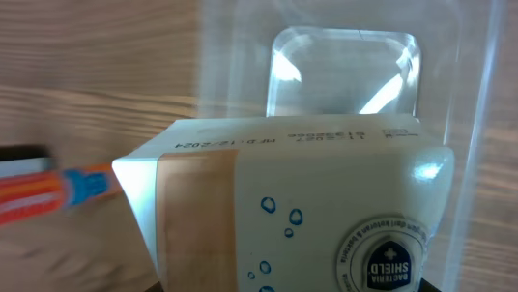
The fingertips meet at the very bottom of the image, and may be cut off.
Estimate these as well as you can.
**Gripper vs the container at (443,32) in the camera picture: move up or move down to point straight at it?**
up

**Left/right offset of the container at (443,32) with respect to the end effector? I need it in cm.**
11.0 right

**What distance along the pointing axis separates the jaws from the container at (443,32)? I need it in cm. Leave out the unit.**
17.5

